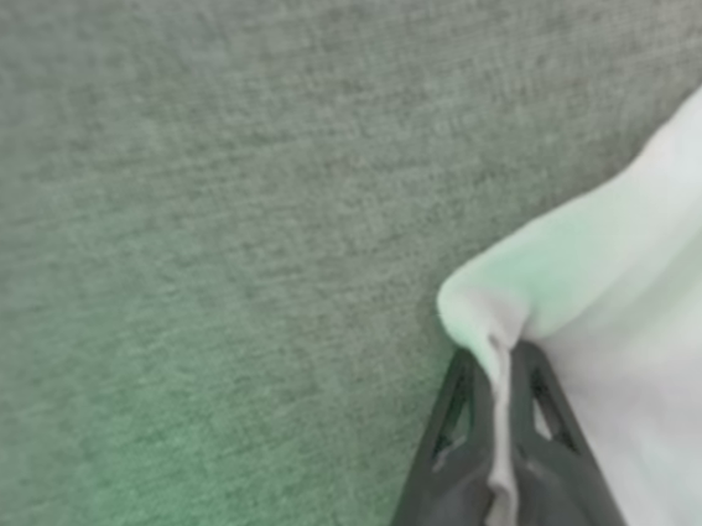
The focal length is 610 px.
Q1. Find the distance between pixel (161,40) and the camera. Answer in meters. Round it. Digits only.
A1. 0.08

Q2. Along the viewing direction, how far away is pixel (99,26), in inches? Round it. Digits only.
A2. 3

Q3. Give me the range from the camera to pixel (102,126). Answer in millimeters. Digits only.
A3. 85

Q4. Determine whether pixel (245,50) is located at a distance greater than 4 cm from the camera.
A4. yep

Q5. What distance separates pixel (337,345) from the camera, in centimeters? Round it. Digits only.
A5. 9

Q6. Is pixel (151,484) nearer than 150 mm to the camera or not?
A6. yep

